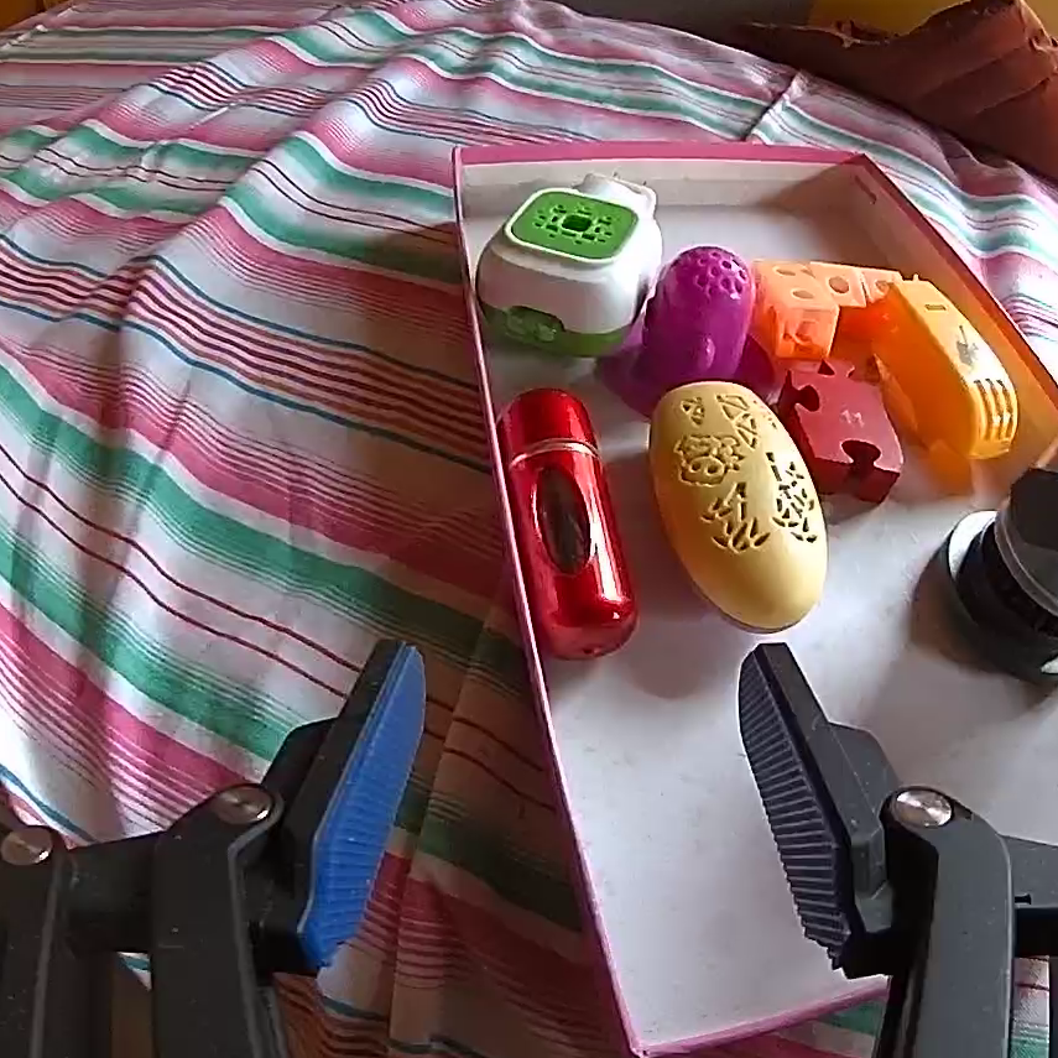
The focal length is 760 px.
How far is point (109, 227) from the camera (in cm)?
29.0
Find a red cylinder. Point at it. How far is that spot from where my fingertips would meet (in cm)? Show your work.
Where the fingertips would meet: at (576, 655), depth ≈ 13.1 cm
Red cylinder: at (559, 500), depth ≈ 18.4 cm
Ahead = object depth − fingertip depth = 18.4 − 13.1 = 5.3 cm
Right of the fingertips ≈ -0.4 cm
Down from the fingertips ≈ -2.4 cm
Distance = √(ahead² + right² + down²) = √(5.3² + (-0.4)² + (-2.4)²) = 5.8 cm
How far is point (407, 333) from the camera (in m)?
0.255
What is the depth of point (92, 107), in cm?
35.8
